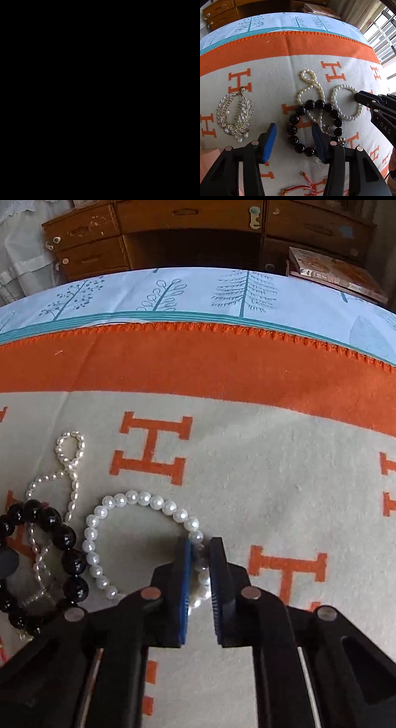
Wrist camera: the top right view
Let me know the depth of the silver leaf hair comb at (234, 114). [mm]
118 mm
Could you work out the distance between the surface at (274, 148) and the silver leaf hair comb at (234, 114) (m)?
0.081 m
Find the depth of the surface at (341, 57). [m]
0.179 m
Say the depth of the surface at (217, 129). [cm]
10.6 cm
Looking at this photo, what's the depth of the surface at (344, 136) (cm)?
14.0 cm
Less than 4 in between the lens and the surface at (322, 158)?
yes
